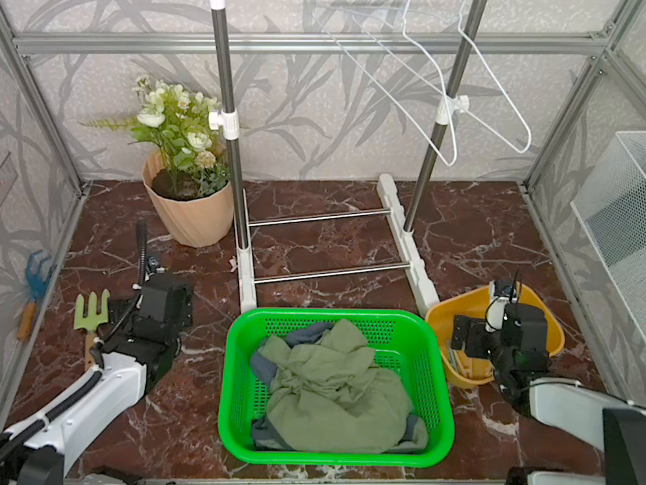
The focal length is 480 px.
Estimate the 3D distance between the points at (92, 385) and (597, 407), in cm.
56.4
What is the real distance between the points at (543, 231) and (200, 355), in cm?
86.9
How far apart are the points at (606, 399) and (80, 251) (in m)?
1.007
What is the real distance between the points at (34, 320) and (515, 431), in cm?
96.6
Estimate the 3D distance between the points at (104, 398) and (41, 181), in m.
0.753
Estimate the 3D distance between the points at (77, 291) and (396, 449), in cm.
71.3
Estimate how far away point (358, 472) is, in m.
0.801
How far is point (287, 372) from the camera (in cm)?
83.4
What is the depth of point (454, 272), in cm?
106.2
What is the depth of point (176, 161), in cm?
98.8
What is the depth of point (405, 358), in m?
0.919
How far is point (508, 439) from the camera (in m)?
0.835
